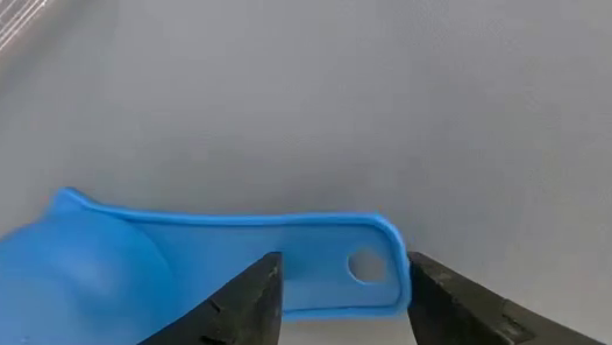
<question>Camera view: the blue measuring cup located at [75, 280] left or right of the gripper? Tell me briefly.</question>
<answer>Left!</answer>
